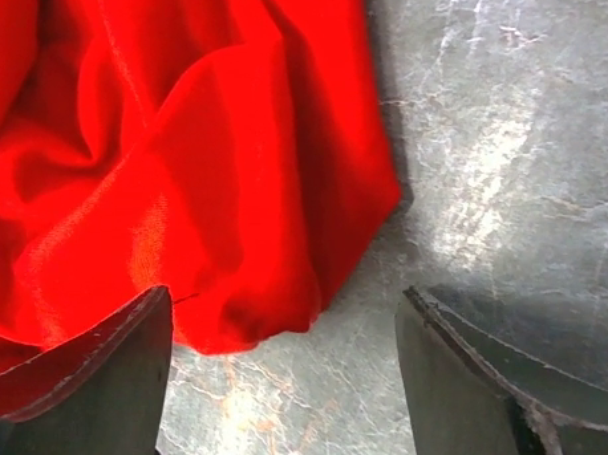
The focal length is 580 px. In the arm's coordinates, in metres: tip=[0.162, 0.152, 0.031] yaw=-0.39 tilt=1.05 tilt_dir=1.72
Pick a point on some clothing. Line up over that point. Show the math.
Clothing: pixel (88, 137)
Spot straight below the gripper: (310, 291)
Error right in the image: about -0.072 m
Error up in the image: about 0.045 m
Image right, in the arm's axes = (cos(yaw), sin(yaw)) = (cos(-0.39), sin(-0.39)) = (0.925, -0.380)
Image up, in the arm's axes = (-sin(yaw), cos(yaw)) = (0.380, 0.925)
Move = error right * image right + error up * image up = -0.072 * (0.925, -0.380) + 0.045 * (0.380, 0.925) = (-0.049, 0.069) m
Goal = tip + move = (0.162, 0.152) + (-0.049, 0.069) = (0.113, 0.221) m
Length of the move = sqrt((-0.049)^2 + 0.069^2) = 0.085 m
Already lined up (within 0.02 m)? 0.085 >= 0.02, so no
